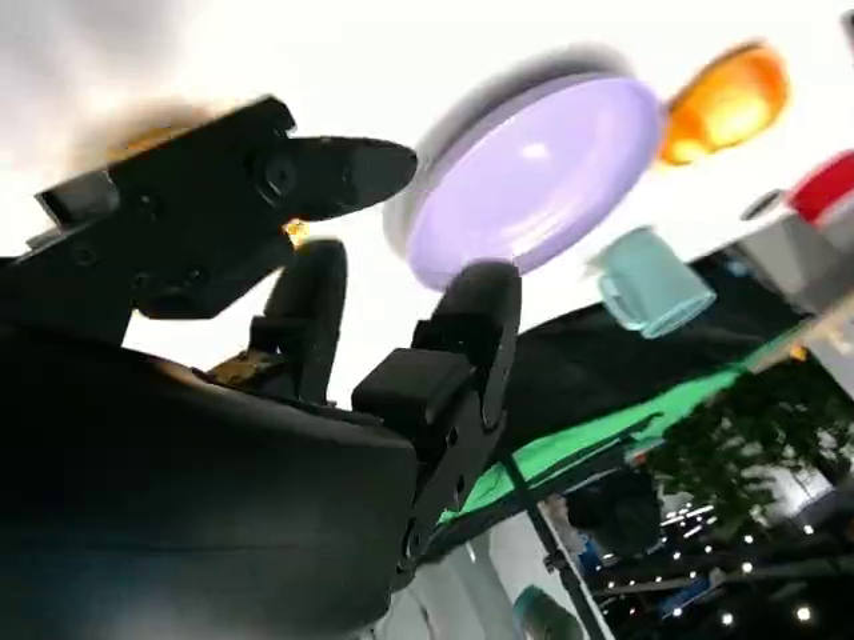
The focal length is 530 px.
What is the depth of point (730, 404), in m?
3.904
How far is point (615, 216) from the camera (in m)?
0.493
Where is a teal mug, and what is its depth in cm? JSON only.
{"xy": [646, 280], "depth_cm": 52.7}
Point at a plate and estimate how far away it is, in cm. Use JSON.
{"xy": [535, 172], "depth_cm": 36.4}
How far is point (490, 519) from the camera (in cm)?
114.2
